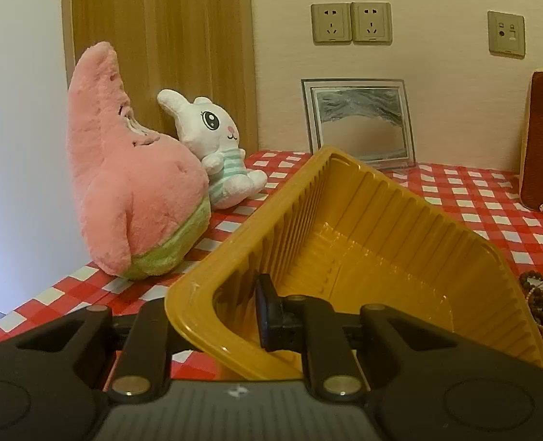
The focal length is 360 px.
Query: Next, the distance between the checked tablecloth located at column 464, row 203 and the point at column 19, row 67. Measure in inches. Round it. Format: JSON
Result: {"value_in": 27}
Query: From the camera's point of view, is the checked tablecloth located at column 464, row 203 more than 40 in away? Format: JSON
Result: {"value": false}
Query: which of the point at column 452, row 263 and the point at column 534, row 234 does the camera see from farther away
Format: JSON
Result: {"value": "point at column 534, row 234"}
